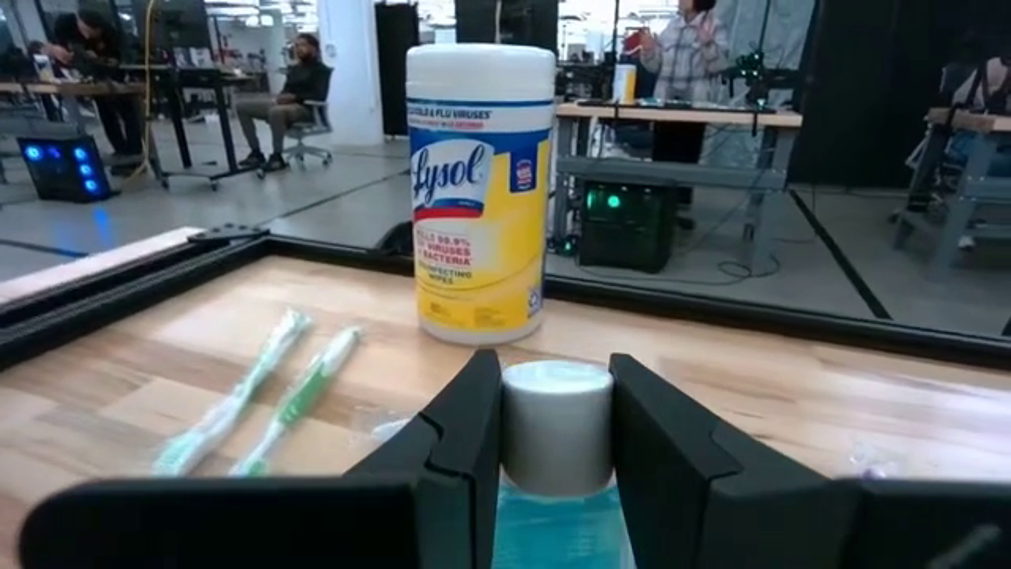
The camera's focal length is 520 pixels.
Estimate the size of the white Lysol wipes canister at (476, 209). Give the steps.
Physical size ≈ 20.8 cm
Edges: (472, 344), (481, 45)
Size in pixels = sqrt((481 - 472)^2 + (344 - 45)^2) = 299 px
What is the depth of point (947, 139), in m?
2.948
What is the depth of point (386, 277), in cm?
52.5
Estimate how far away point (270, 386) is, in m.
0.345
